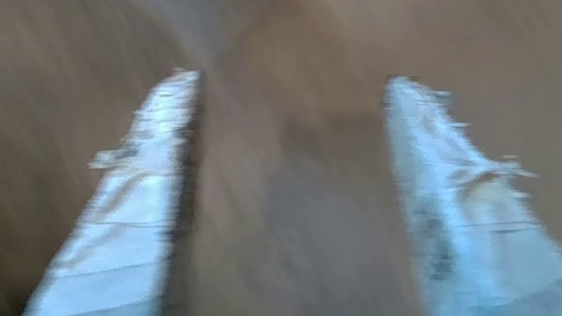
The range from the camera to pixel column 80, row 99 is 43.6 cm.
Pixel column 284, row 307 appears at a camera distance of 48.9 cm.
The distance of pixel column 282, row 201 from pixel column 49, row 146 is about 22.8 cm.
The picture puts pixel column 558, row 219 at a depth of 39.9 cm.
